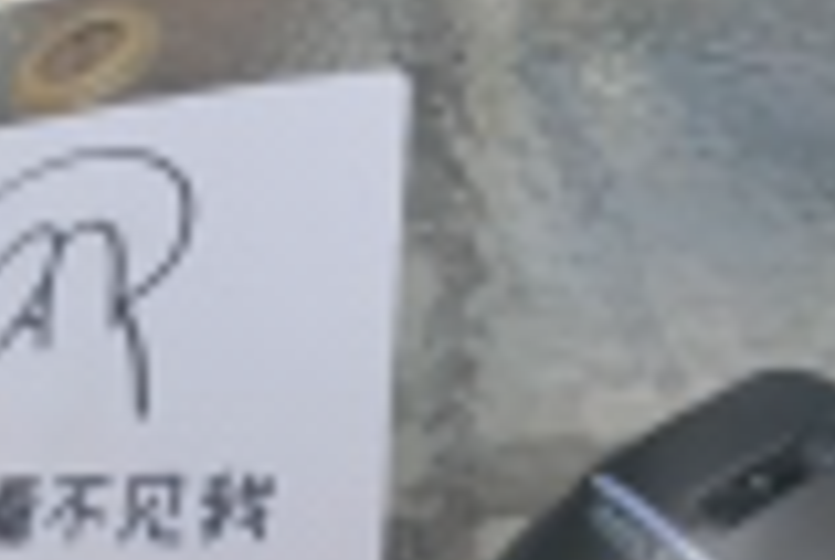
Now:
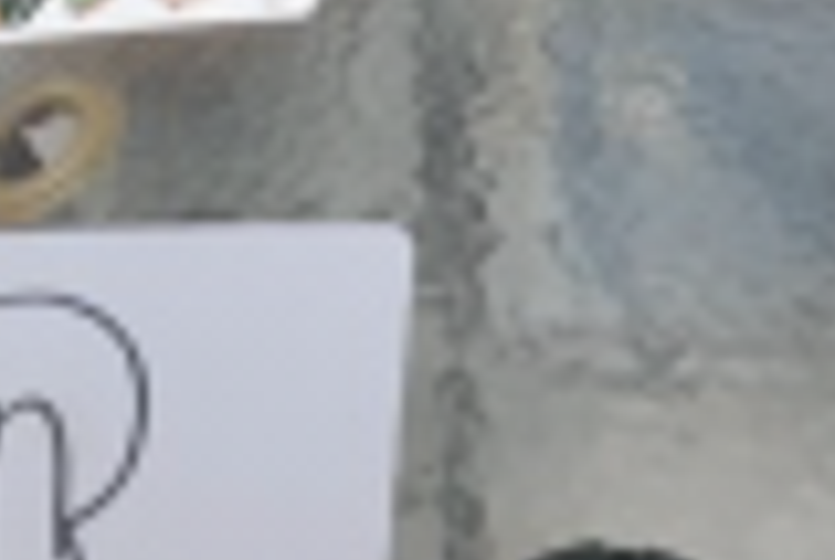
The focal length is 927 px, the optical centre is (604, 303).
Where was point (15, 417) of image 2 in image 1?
[77, 236]
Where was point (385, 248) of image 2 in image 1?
[387, 86]
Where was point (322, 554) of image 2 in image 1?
[342, 290]
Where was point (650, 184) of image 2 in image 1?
[594, 30]
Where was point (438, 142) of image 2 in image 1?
[423, 16]
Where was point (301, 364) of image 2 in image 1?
[320, 167]
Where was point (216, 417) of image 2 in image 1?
[251, 210]
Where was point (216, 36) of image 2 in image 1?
out of view
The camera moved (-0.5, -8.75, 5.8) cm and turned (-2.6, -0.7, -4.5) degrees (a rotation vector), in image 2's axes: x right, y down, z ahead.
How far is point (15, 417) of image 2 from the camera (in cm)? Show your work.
In image 1: (77, 236)
Lens distortion: too large to triangulate
Depth ~ 24.1 cm
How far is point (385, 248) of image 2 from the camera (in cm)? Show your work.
In image 1: (387, 86)
Lens distortion: too large to triangulate
Depth ~ 28.1 cm
